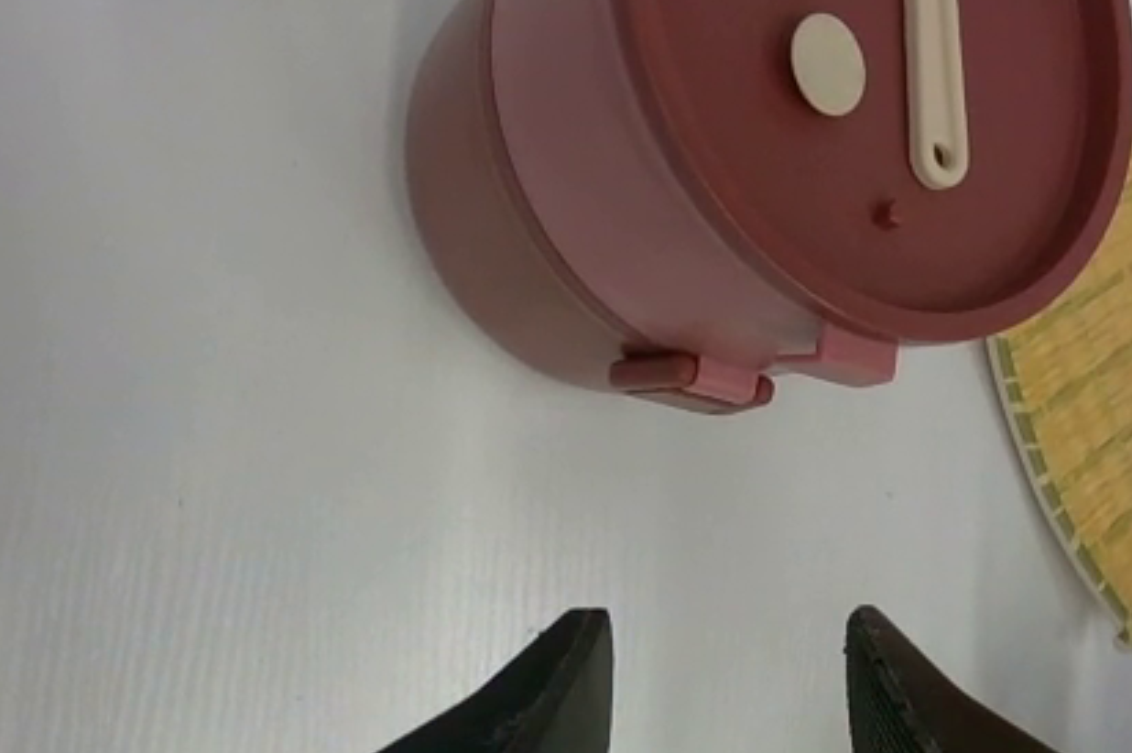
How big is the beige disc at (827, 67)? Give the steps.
True size ≈ 2.1 cm
Opposite edges: (827, 15), (827, 116)
Size in the image = 116 − 15 = 101 px
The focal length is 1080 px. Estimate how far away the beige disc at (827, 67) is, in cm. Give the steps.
Distance = focal length × true size / size in the image = 1080 × 2.1 / 101 = 22.5 cm
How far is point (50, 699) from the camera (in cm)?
28.7
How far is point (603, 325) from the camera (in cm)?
27.8
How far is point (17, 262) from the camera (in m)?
0.284
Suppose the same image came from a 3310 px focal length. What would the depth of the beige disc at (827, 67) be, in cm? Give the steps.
Distance = focal length × true size / size in the image = 3310 × 2.1 / 101 = 68.8 cm
